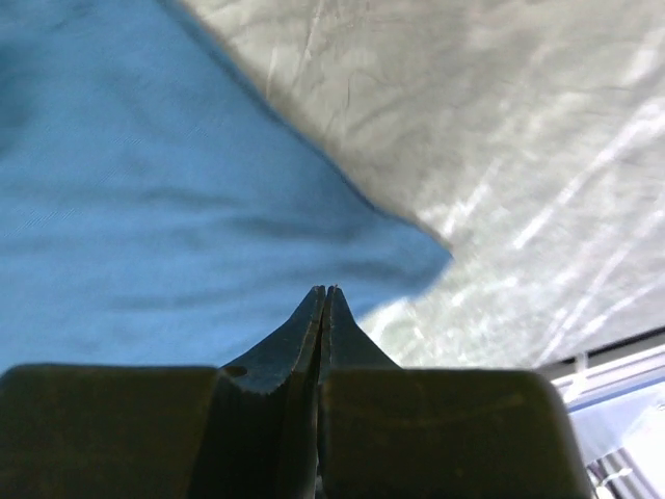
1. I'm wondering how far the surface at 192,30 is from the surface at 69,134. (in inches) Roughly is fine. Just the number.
2
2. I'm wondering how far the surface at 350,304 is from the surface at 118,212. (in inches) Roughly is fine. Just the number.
4
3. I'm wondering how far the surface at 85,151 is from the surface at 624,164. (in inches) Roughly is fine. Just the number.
8
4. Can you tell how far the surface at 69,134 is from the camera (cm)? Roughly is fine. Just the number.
11
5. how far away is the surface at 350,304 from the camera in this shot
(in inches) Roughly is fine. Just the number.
8
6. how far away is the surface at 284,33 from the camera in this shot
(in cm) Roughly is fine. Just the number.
11
